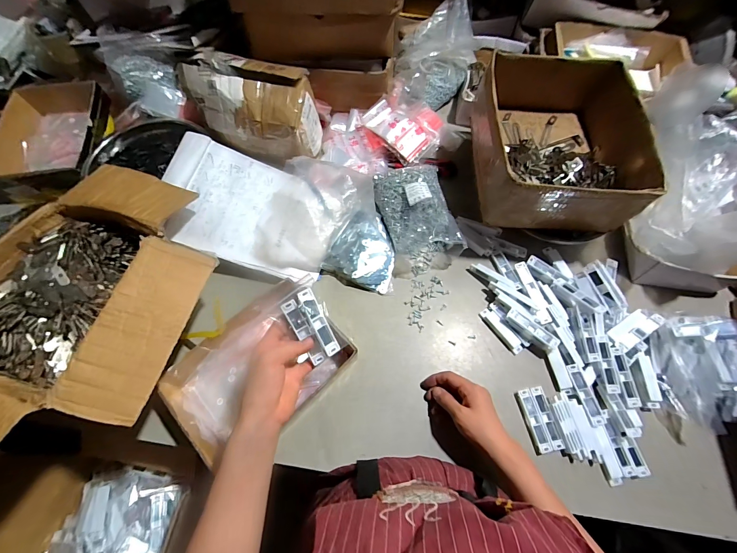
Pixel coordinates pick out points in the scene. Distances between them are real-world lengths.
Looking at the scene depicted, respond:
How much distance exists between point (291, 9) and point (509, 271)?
609mm

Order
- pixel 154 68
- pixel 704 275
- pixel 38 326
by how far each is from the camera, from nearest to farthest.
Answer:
1. pixel 38 326
2. pixel 704 275
3. pixel 154 68

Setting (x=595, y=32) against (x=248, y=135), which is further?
(x=595, y=32)

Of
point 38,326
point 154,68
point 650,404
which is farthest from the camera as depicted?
point 154,68

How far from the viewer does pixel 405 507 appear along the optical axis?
0.952 feet

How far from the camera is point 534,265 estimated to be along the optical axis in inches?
24.44

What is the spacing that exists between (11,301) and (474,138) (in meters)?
0.81

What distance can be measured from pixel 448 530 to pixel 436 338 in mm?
342

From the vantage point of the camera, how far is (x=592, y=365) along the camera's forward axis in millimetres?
540

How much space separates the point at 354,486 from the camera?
40.9 centimetres

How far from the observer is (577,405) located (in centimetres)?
51.6

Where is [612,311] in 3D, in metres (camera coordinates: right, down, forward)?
(0.421, 0.060, 0.556)

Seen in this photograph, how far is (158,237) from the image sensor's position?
0.47m

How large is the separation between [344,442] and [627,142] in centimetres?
69.5

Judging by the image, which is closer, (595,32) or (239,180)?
(239,180)

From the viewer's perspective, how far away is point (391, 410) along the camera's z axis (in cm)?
53.1

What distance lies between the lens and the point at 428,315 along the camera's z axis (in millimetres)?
588

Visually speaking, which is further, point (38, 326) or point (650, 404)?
point (650, 404)

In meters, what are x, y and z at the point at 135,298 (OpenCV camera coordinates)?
(-0.304, 0.029, 0.421)

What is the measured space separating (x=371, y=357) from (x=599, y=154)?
23.04 inches

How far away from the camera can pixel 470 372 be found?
551 millimetres

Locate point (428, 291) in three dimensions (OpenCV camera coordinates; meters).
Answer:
(0.113, 0.028, 0.606)

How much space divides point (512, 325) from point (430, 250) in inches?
8.02
